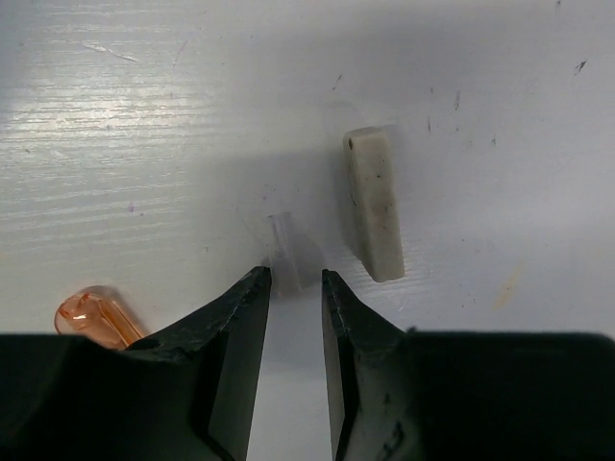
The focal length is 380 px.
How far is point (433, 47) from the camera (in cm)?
13.1
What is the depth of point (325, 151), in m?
0.14
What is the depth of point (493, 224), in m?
0.16
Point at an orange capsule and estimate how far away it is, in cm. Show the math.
Location: (88, 314)
Edges: (59, 308), (138, 331)
Span in the image = sqrt((138 - 59)^2 + (331 - 308)^2) = 82 px
Real span ≈ 3.0 cm
Distance = focal length * real span / span in the image = 380 * 3.0 / 82 = 13.9 cm
